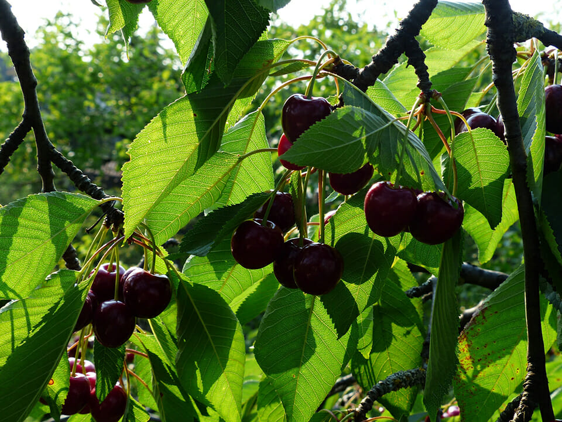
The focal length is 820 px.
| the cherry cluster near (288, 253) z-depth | 14.4 in. |
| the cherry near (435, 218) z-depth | 13.0 in. |
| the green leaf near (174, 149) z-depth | 14.0 in. |
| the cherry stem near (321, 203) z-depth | 14.4 in. |
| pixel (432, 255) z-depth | 16.1 in. |
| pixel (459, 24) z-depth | 19.2 in. |
